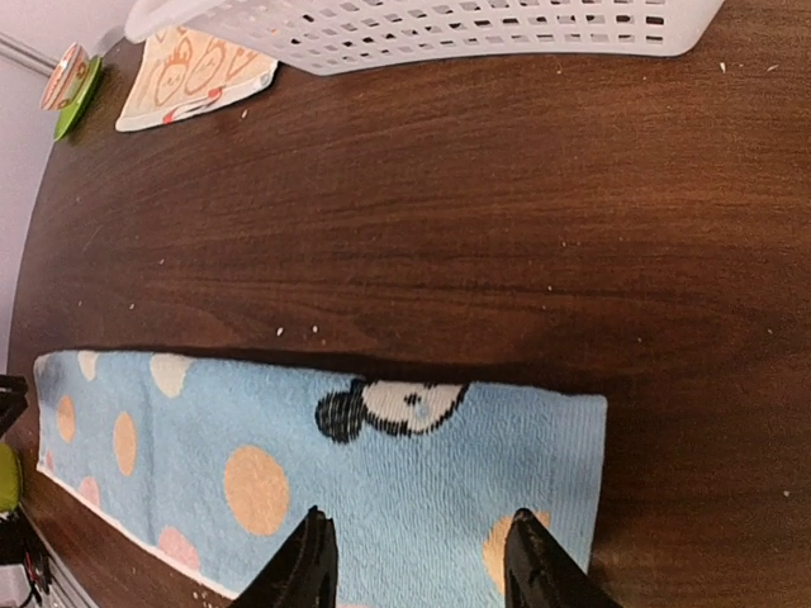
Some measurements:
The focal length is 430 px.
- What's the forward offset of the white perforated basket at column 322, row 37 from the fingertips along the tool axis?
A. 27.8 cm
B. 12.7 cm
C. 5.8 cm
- B
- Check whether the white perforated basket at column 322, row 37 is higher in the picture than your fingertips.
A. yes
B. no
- A
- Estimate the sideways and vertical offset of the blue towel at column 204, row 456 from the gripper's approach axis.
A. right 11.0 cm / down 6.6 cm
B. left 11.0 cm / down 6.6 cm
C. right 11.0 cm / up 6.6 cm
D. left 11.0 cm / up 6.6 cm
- B
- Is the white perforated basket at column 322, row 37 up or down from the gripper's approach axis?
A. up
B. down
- A
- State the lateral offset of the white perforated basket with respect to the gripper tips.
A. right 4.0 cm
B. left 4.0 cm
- B
